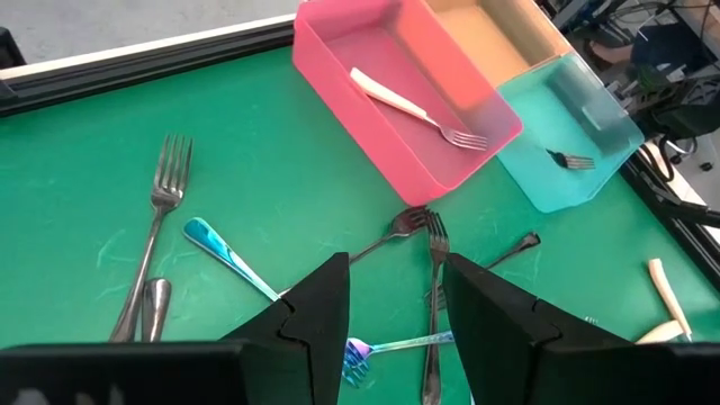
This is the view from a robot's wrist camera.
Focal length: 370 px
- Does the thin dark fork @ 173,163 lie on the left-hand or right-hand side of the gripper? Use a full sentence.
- The thin dark fork @ 173,163 is positioned to the gripper's left.
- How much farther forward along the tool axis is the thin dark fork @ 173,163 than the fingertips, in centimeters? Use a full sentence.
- Only counting the approach direction, the thin dark fork @ 173,163 is forward of the fingertip plane by 22.0 centimeters.
